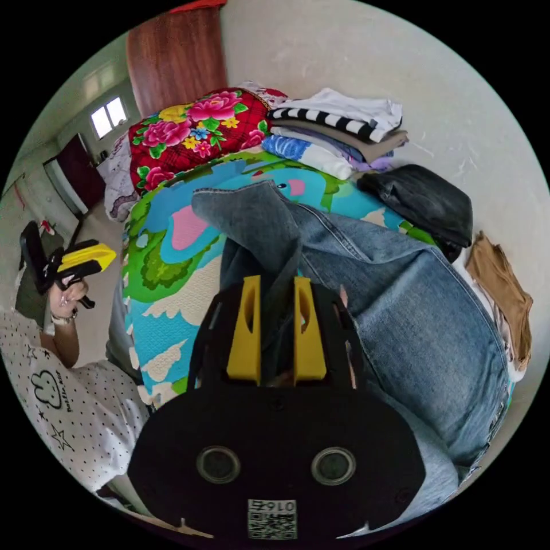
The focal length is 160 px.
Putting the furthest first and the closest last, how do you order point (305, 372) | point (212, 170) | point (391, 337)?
point (212, 170), point (391, 337), point (305, 372)

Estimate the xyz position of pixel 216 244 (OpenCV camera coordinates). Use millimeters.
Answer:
(-116, -65, 292)

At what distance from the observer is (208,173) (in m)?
0.462

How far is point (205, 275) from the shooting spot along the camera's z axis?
0.258 m

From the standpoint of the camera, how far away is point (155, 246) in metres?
0.308

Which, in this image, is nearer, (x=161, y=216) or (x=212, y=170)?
(x=161, y=216)

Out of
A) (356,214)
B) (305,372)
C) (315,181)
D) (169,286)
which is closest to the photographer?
(305,372)

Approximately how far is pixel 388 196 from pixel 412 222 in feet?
0.320

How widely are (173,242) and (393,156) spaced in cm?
80.6

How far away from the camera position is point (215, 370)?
5.9cm

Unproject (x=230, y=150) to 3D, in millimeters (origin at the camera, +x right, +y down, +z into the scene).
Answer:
(-196, -528, 529)

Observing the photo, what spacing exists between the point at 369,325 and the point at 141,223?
599 millimetres

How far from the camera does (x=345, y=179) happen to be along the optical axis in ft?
1.294

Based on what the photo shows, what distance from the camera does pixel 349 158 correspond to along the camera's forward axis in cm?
36.4

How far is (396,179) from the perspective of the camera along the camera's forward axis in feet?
0.923

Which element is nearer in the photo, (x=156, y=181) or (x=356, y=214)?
(x=356, y=214)

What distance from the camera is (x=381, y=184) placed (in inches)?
10.95

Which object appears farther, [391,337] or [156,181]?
[156,181]

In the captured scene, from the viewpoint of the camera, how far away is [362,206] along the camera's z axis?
0.332 metres

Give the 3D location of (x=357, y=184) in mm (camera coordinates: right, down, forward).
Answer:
(215, -251, 358)

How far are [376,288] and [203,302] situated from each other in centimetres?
25.9

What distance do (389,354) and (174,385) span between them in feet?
0.953

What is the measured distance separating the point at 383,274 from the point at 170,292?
0.352 meters
